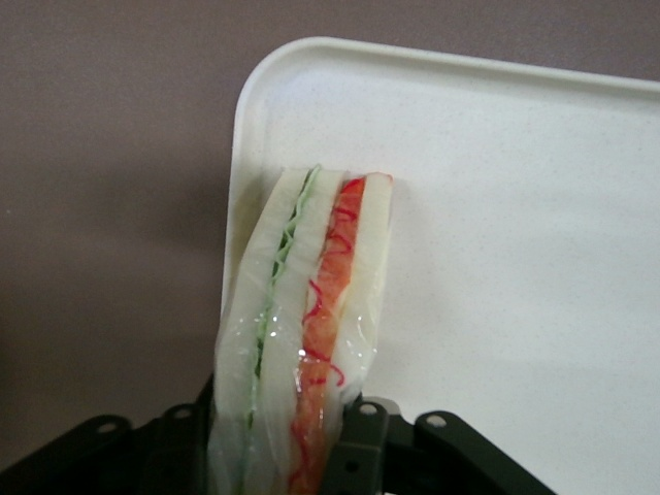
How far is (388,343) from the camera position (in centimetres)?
19.2

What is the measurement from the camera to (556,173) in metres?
0.171

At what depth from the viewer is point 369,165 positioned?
0.175 meters

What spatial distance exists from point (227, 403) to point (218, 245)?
0.305 feet

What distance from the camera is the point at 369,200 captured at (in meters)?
0.159

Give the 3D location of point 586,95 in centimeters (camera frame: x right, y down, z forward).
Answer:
(10.5, -6.5, 16.4)

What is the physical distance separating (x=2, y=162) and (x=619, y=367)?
0.307m

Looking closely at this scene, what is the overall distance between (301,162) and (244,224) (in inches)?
1.49

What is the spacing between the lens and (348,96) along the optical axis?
0.170m

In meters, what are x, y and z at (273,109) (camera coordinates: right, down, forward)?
(-0.025, -0.062, 0.172)

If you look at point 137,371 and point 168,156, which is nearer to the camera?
point 168,156

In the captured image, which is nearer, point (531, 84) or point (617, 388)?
point (531, 84)

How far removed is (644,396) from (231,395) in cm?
19.6

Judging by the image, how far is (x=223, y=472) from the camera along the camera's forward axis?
0.107 meters

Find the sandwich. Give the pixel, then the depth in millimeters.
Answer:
(305, 341), 119 millimeters

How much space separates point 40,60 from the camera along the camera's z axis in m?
0.176

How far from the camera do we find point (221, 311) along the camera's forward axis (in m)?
0.196

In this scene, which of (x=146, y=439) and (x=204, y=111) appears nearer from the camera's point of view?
(x=146, y=439)
